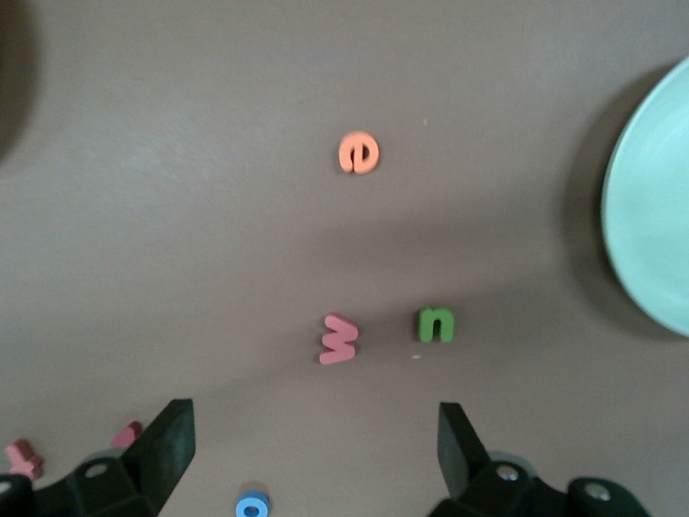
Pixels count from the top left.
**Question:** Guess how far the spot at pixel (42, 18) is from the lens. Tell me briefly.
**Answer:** About 25.7 centimetres.

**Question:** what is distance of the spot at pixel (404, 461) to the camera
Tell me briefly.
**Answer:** About 31.8 centimetres from the camera.

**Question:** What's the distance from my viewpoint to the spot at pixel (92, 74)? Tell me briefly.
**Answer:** I'd estimate 26.3 centimetres.

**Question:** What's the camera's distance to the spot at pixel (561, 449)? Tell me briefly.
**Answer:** It's roughly 32.0 centimetres from the lens.

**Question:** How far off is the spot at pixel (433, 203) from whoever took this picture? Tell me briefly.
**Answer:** The camera is 28.3 centimetres from the spot at pixel (433, 203).

